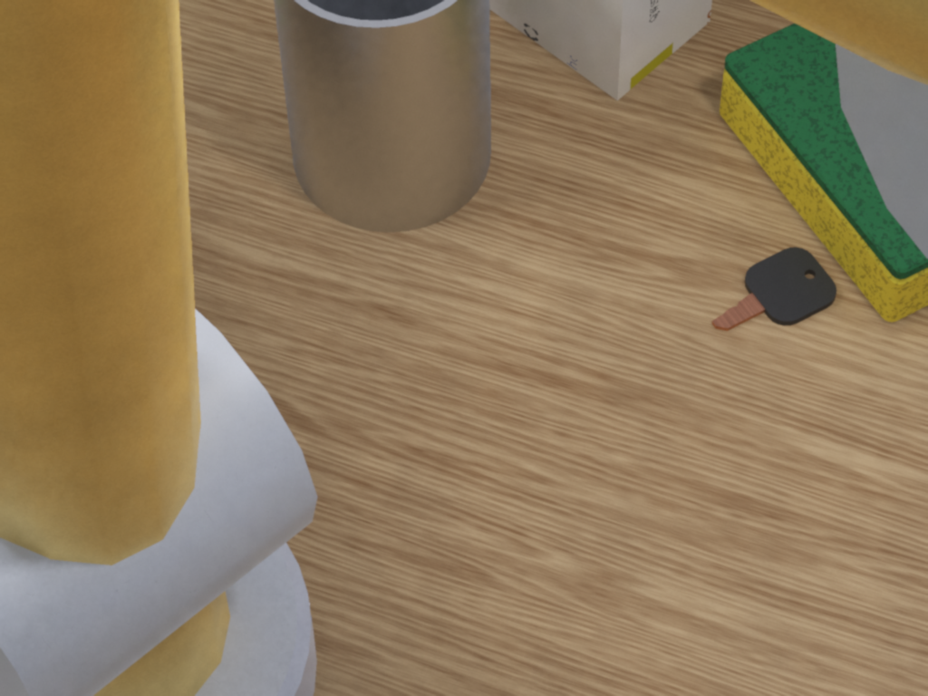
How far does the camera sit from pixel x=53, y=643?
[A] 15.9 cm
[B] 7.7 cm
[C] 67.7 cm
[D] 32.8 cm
[C] 67.7 cm

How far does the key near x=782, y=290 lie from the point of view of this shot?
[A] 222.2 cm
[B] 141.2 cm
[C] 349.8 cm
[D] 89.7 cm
[D] 89.7 cm

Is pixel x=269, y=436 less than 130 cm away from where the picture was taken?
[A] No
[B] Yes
[B] Yes

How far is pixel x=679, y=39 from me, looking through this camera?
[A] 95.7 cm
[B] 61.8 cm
[A] 95.7 cm

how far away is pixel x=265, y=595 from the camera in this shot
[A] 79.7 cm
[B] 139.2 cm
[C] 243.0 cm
[A] 79.7 cm

